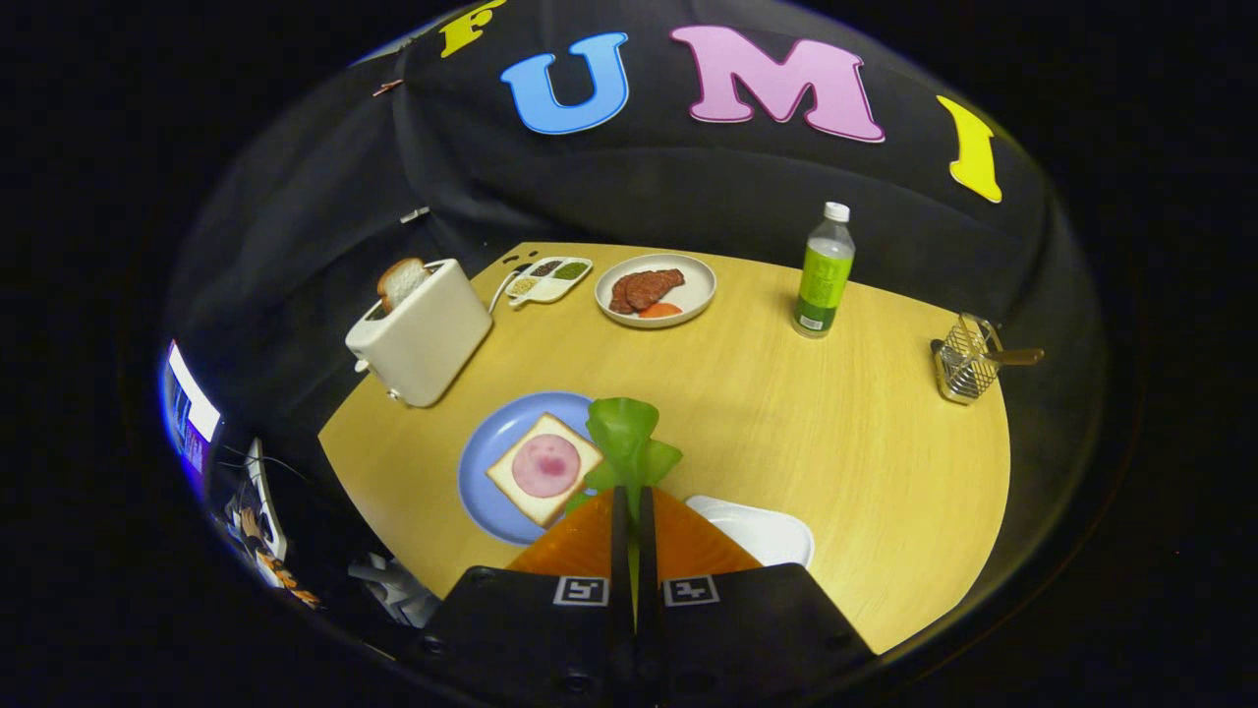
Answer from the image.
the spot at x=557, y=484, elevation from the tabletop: 3cm.
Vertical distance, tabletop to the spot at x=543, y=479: 3cm.
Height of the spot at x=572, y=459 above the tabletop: 3cm.
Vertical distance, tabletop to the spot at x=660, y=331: 0cm.
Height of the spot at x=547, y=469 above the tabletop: 3cm.
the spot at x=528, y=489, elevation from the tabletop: 3cm.
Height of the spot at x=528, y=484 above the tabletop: 3cm.
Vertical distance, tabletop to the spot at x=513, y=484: 3cm.
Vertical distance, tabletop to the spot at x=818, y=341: 0cm.
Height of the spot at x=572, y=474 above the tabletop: 3cm.
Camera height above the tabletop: 32cm.
